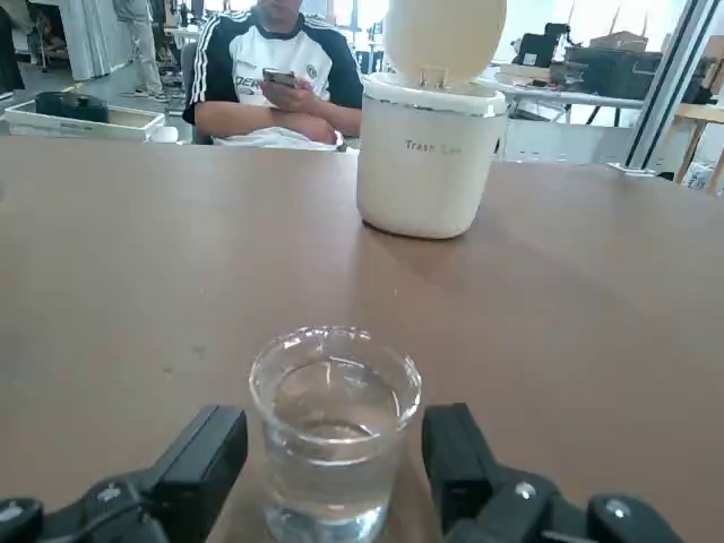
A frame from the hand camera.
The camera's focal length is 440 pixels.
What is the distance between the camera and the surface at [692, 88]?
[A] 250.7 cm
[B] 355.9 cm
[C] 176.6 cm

[A]

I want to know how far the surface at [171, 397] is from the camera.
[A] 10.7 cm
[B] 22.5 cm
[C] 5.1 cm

[B]

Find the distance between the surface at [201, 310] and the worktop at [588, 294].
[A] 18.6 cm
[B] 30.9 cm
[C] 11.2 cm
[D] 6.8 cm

[B]

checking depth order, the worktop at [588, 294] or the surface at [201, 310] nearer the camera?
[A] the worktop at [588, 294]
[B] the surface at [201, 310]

[B]

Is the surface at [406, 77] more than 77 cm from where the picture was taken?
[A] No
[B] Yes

[A]

